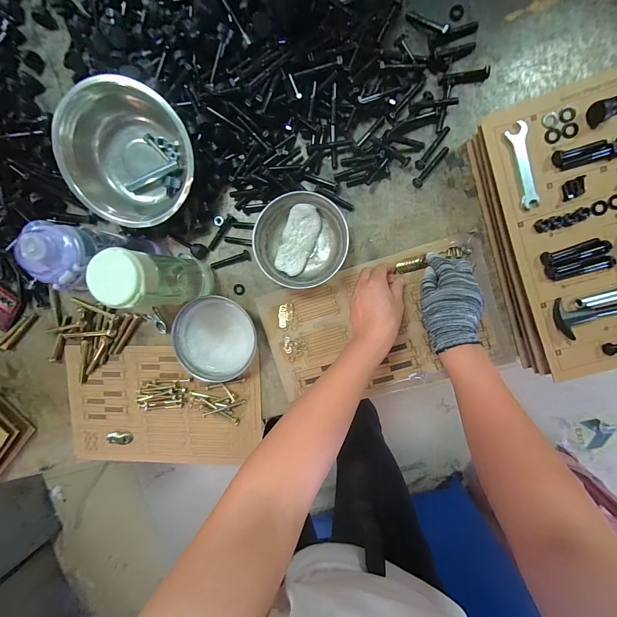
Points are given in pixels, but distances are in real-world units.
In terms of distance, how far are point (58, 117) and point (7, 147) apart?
191 millimetres

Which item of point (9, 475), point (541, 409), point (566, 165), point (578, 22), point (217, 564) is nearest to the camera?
point (217, 564)

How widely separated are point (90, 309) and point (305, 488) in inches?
19.90

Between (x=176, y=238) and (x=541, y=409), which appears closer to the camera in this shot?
(x=176, y=238)

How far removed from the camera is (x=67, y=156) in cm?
42.9

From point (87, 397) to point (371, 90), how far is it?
2.518 ft

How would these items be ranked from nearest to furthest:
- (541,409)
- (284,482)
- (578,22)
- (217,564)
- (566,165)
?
(217,564) < (284,482) < (566,165) < (578,22) < (541,409)

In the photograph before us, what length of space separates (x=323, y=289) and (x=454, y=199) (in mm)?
261

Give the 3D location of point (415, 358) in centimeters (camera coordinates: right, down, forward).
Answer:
(18.5, 8.7, 49.6)

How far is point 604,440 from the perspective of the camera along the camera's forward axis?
49.07 inches

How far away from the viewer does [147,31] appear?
453 millimetres

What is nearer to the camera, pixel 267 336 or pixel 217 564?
pixel 217 564

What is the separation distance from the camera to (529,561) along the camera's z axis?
10.78 inches

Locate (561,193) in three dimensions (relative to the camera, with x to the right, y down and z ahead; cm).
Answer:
(34.7, -15.8, 39.3)

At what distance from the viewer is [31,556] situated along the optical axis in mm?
1468

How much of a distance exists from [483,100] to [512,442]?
49.8 cm

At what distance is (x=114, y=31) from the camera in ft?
1.52

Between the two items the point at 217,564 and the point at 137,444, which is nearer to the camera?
the point at 217,564

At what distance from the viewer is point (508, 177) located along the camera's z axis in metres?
0.40

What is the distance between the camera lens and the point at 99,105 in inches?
16.74

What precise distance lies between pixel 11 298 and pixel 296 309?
0.56m

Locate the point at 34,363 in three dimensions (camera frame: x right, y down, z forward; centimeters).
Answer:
(-55.8, 11.2, 58.4)

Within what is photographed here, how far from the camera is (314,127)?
1.524 ft
